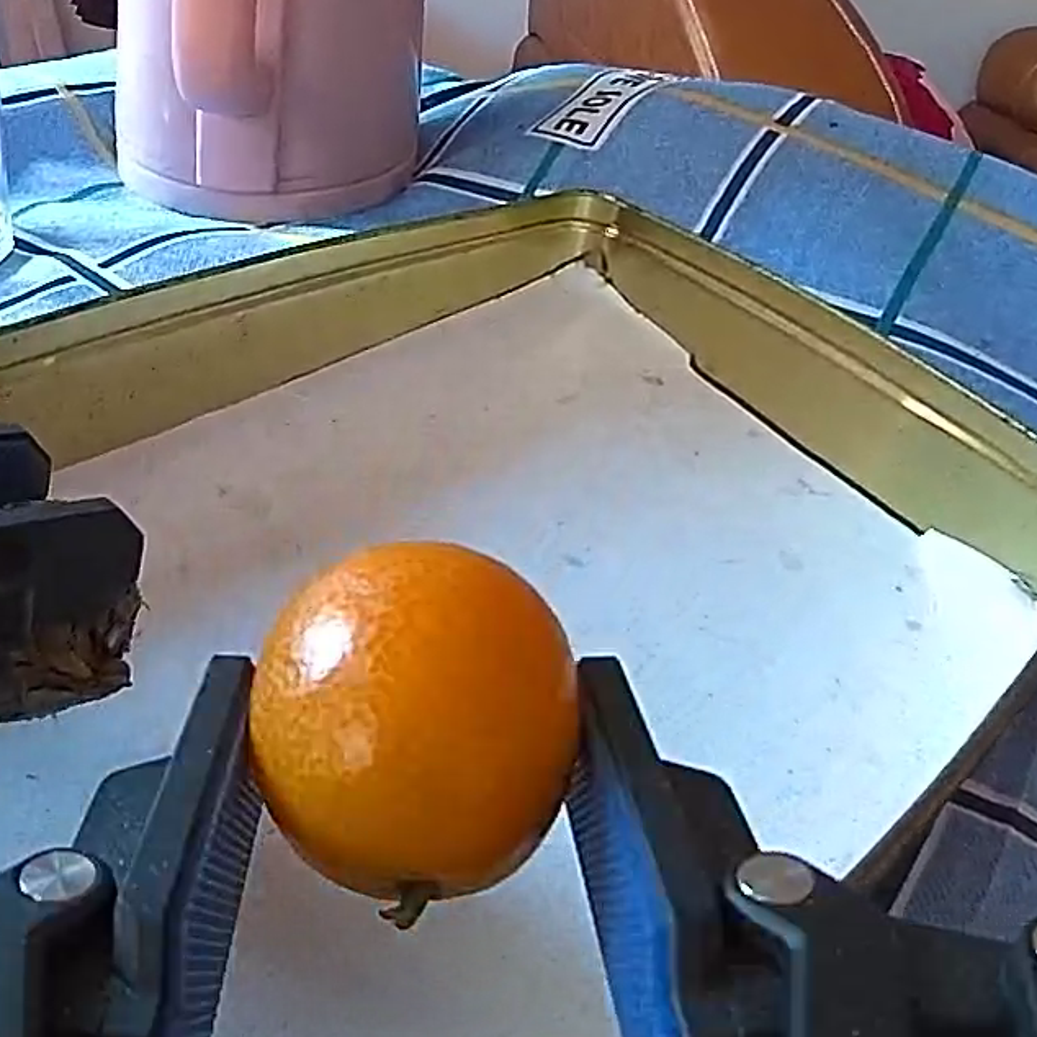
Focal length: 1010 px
For the orange at (416, 676), the width is 35 mm.
The camera is separated from the tray by 299 mm.
